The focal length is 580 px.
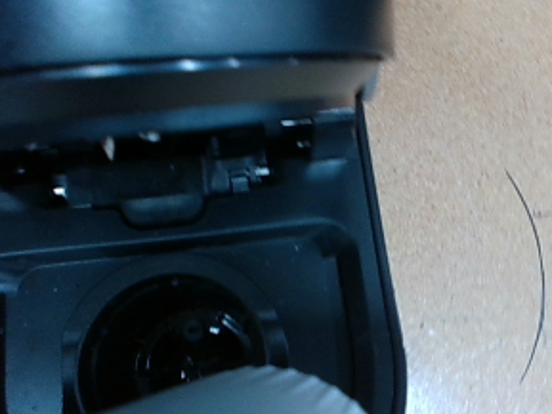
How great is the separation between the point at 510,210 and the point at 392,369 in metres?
0.330

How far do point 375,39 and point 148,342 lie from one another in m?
0.130

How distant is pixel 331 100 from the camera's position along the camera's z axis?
0.087 metres

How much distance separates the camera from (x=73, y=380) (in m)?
0.152

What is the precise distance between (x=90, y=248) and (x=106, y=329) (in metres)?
0.022

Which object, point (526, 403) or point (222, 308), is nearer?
point (222, 308)

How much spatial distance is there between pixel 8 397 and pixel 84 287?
1.33 inches

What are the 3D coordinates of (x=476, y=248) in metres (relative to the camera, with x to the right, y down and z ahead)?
(0.149, 0.031, 0.432)

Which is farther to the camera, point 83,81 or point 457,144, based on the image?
point 457,144

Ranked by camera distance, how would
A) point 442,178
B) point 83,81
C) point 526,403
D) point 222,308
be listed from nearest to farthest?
1. point 83,81
2. point 222,308
3. point 526,403
4. point 442,178

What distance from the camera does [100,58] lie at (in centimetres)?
6.0

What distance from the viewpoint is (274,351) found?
0.502 feet

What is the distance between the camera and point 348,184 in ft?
0.531

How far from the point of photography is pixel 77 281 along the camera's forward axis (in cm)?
16.4

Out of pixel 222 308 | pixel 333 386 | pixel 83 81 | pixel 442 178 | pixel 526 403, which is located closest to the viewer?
pixel 83 81

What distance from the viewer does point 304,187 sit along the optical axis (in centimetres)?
16.2

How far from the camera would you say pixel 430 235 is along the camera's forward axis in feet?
1.430

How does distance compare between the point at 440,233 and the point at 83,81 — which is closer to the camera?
the point at 83,81

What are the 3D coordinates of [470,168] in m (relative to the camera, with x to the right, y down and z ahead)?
(0.151, -0.030, 0.450)

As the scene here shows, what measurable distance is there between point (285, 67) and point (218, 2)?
12 mm

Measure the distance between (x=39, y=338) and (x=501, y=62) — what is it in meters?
0.430

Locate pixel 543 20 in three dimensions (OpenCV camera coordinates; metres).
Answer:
(0.223, -0.156, 0.486)

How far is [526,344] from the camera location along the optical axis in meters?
0.413
